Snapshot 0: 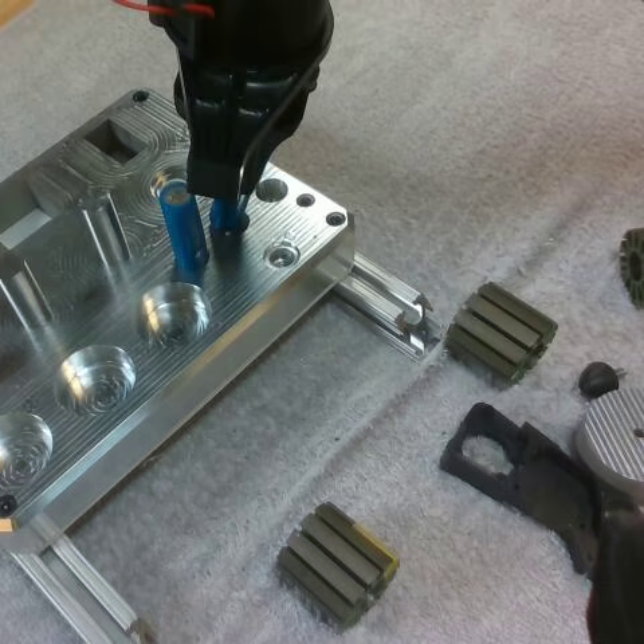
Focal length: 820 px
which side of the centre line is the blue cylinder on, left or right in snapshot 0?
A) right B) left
B
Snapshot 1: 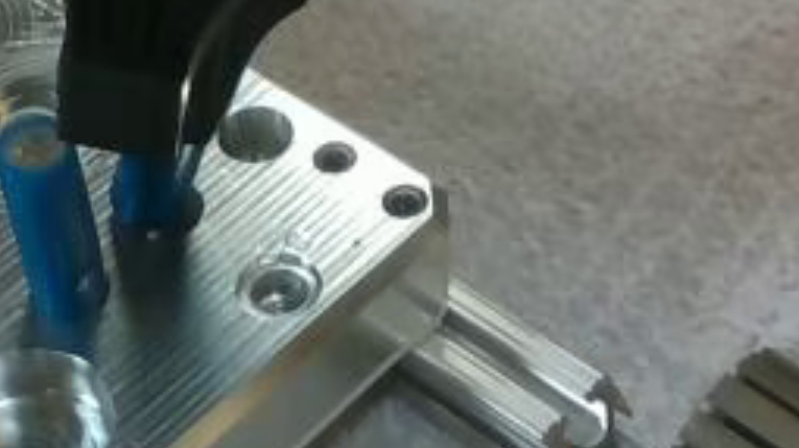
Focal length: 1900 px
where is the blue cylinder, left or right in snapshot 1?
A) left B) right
A
